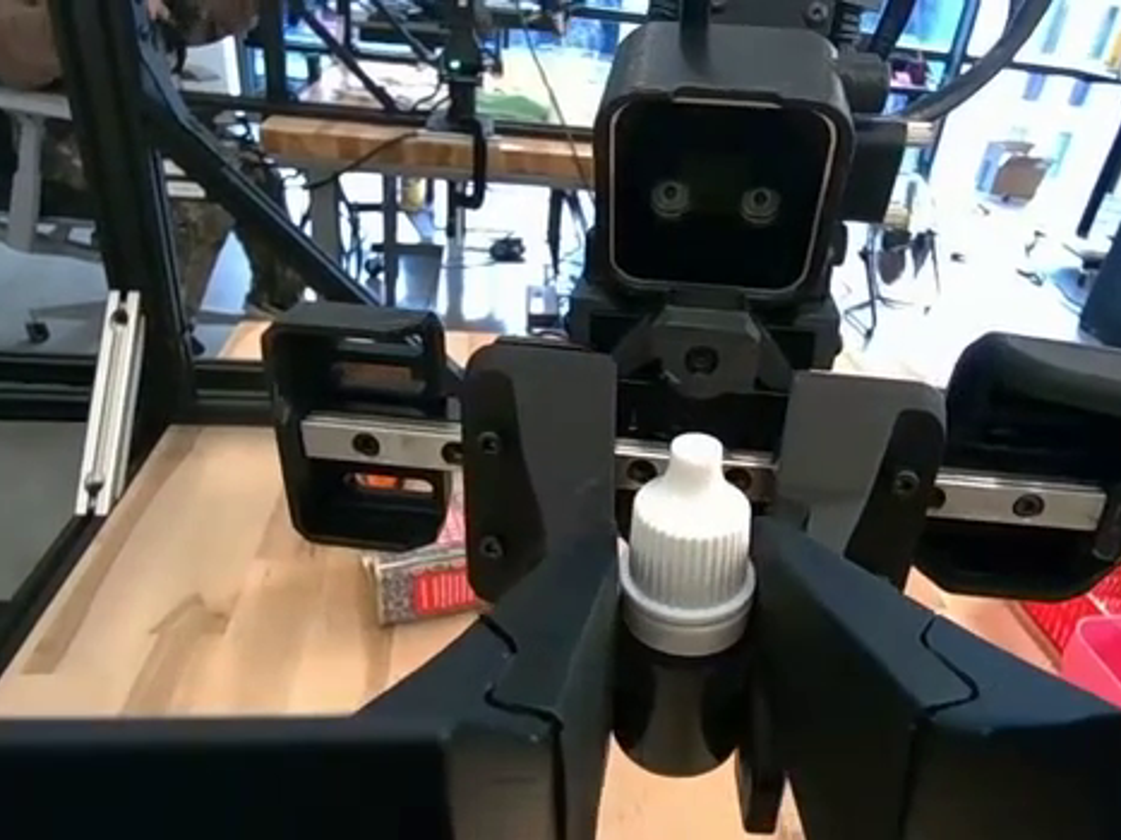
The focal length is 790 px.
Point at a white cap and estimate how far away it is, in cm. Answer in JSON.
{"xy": [685, 577], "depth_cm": 9.3}
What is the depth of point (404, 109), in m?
1.61
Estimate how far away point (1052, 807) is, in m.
0.04
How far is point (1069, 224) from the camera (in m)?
4.09
